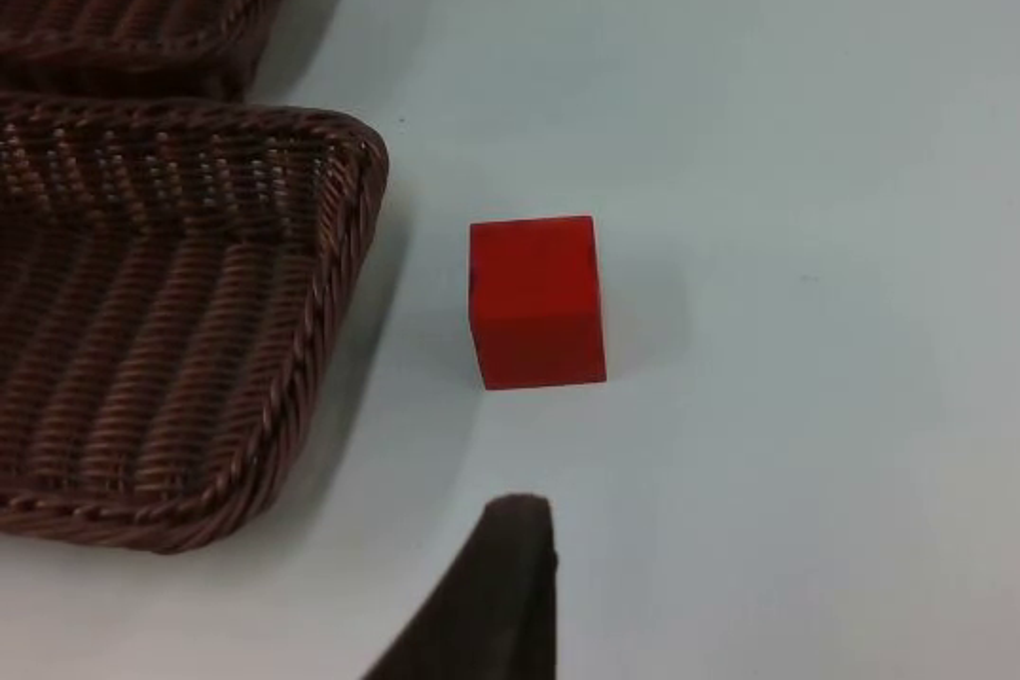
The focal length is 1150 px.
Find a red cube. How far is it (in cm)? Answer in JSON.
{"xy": [535, 304], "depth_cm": 43.2}
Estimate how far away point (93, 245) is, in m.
0.511
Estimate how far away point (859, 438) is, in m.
0.443
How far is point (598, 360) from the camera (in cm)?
45.6
